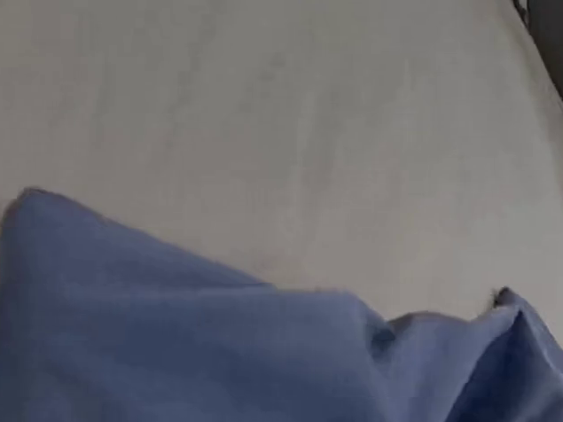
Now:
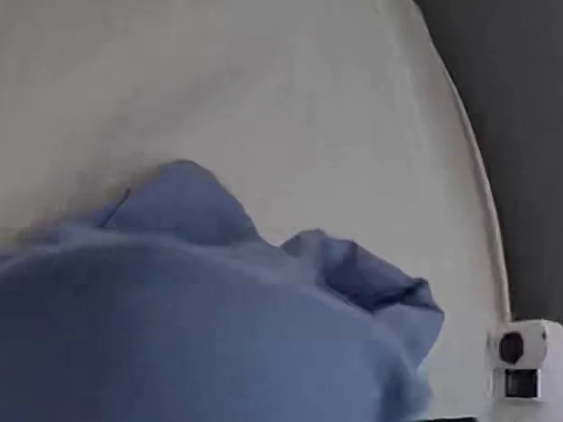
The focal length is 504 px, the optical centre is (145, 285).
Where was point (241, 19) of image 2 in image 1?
[440, 102]
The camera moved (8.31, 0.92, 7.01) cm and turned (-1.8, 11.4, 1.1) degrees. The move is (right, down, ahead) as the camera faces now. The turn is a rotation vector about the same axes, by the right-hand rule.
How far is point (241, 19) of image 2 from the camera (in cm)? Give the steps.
Match in image 1: (440, 102)
Lens distortion: too large to triangulate
Depth by eye ≈ 24.7 cm
